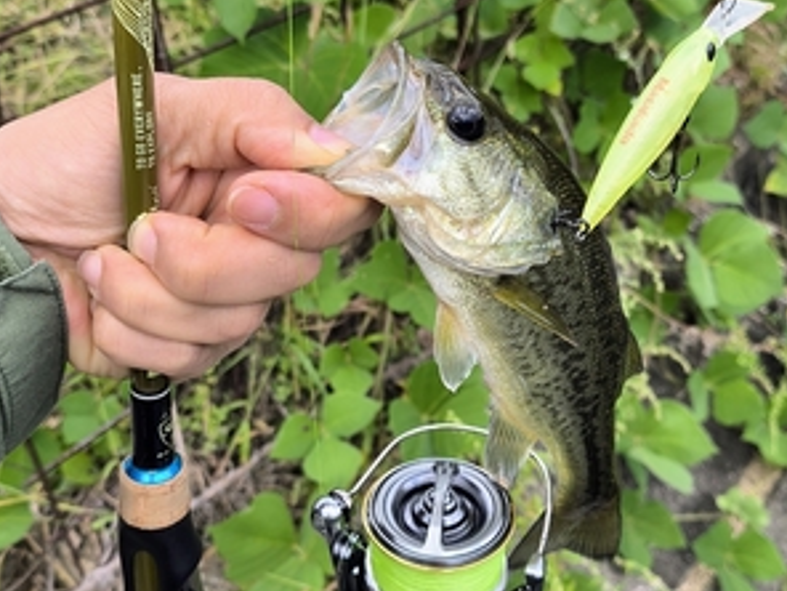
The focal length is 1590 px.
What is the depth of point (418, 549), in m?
0.49
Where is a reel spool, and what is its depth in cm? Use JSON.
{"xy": [434, 563], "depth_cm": 48.9}
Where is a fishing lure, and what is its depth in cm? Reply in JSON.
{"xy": [666, 102], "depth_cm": 43.8}
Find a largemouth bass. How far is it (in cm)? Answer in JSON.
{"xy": [503, 278], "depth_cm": 52.9}
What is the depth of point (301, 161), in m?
0.50
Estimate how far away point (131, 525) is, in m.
0.51
